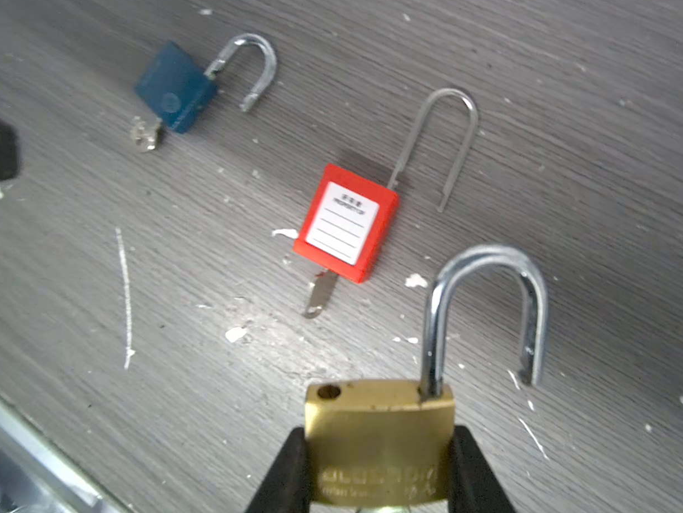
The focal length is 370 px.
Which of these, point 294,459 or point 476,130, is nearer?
point 294,459

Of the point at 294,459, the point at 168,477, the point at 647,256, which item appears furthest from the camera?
the point at 168,477

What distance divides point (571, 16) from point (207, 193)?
215 mm

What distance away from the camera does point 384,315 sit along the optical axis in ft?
0.647

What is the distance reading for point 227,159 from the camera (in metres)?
0.222

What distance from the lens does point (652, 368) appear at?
16.3 centimetres

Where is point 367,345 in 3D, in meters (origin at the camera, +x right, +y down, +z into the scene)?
(0.015, 0.044, 0.200)

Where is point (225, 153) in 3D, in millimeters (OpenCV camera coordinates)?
(-66, -56, 222)

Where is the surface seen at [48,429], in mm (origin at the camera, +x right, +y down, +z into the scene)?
(-178, 98, 256)

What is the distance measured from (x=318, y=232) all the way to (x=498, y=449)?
0.133 meters

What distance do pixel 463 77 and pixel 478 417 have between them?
6.40 inches

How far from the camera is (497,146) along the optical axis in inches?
7.10

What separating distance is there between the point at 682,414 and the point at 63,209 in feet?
1.166

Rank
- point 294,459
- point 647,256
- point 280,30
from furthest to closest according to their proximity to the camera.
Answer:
1. point 280,30
2. point 647,256
3. point 294,459

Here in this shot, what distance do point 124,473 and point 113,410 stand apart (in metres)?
0.035

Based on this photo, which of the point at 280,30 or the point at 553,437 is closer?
the point at 553,437

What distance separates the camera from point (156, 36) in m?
0.234

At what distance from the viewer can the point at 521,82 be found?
0.580 feet

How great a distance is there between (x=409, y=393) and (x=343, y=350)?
117mm

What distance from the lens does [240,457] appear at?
0.724 feet

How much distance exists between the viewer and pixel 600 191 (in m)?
0.167

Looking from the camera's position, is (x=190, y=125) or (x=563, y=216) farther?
(x=190, y=125)

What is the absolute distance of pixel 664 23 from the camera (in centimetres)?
15.8
